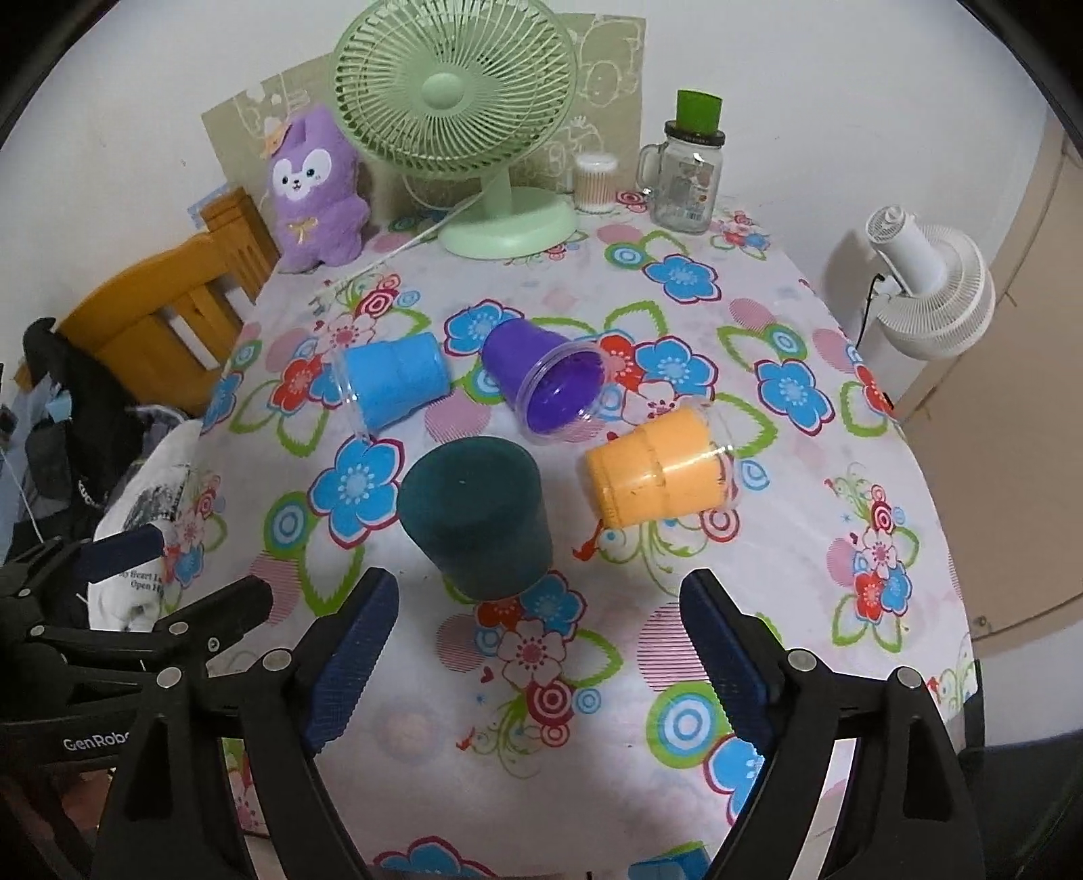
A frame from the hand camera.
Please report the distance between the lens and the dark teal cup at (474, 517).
~6.5 in

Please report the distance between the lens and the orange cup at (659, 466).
~8.9 in

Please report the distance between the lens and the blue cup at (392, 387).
~11.1 in

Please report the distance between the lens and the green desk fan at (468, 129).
~10.6 in

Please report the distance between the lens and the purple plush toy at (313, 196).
~14.8 in

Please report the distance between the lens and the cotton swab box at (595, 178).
~17.0 in

